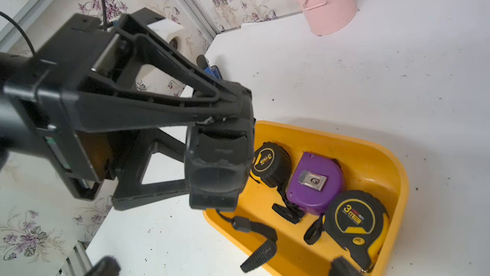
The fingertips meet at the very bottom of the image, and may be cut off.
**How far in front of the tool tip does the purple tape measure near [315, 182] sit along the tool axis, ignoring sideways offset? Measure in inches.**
7.6 inches from the fingertips.

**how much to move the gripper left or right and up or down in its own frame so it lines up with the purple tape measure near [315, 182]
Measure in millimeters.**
It's 122 millimeters to the right and 110 millimeters down.

